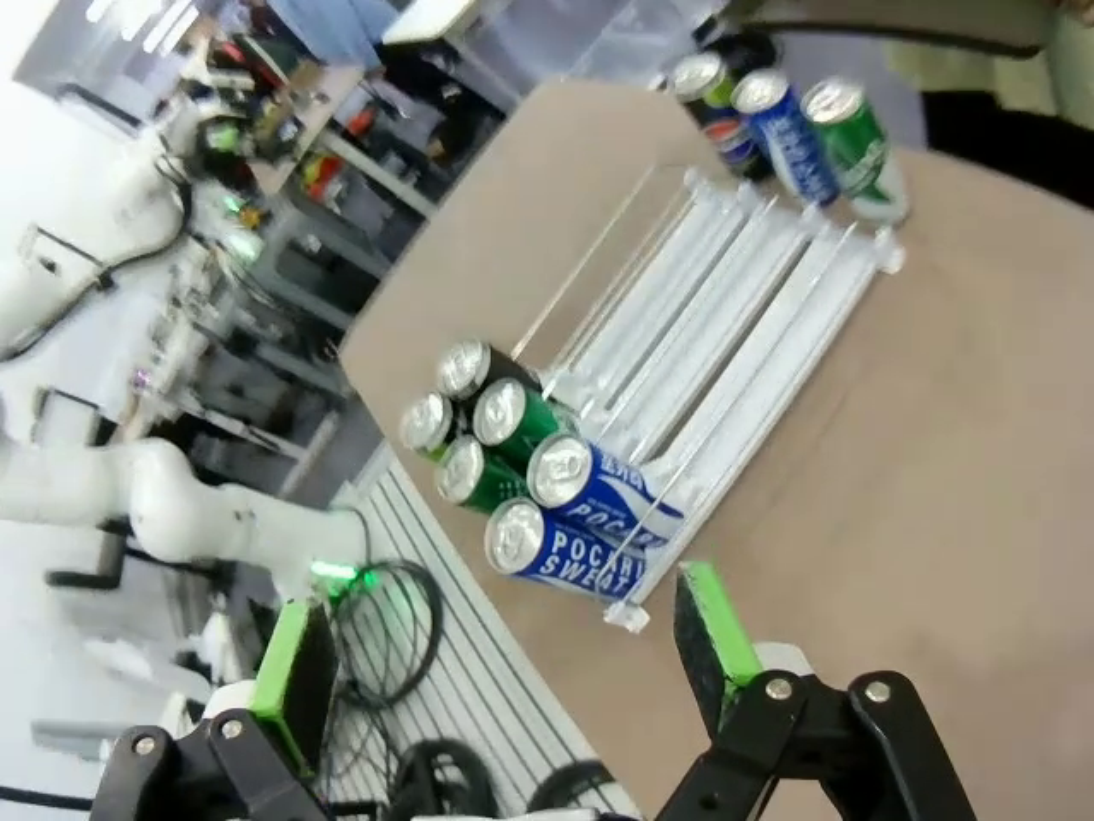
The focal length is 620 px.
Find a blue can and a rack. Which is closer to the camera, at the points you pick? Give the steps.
Blue can: at (590, 488), depth ~ 39.8 cm
Rack: at (720, 312), depth ~ 53.9 cm
Comparison: 39.8 < 53.9
Closer: blue can
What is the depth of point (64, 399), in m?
0.95
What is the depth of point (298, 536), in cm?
92.5
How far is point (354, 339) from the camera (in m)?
0.99
